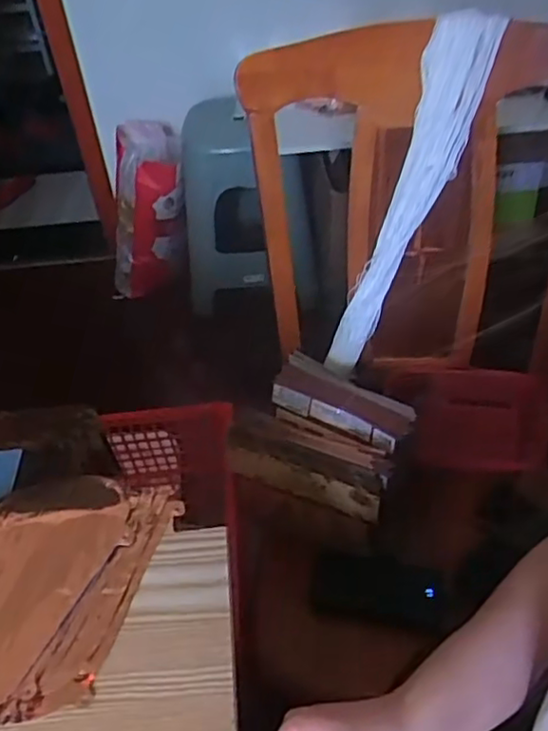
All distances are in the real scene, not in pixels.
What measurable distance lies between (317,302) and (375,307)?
113.0 cm

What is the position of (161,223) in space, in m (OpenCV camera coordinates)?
(-0.365, -0.462, 2.165)

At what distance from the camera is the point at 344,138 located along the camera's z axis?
1.809m

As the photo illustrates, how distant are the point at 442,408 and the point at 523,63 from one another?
50.2cm

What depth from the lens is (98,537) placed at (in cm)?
53.1

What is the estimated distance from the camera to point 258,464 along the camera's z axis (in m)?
0.836

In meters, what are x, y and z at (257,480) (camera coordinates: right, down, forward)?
(-0.021, 0.150, 0.863)

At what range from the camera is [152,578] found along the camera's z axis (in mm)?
503

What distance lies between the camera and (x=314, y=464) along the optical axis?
0.806 metres

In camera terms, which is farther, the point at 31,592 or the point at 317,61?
the point at 317,61

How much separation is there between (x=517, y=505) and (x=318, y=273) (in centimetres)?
117.0

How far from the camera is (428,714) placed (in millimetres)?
402

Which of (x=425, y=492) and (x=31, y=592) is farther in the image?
(x=425, y=492)

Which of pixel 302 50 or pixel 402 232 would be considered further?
pixel 402 232

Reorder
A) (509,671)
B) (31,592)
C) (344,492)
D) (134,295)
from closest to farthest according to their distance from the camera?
(509,671), (31,592), (344,492), (134,295)

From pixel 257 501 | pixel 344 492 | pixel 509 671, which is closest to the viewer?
pixel 509 671

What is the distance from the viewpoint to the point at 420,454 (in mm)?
1062

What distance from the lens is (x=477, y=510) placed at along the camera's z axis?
103.6 cm

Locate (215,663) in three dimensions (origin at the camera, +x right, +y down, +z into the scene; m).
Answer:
(-0.040, 0.202, 0.450)

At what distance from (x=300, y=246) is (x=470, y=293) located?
0.983 metres

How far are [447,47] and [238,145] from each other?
1166 mm

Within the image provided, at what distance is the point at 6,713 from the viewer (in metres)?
0.432

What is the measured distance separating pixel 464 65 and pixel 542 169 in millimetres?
1706
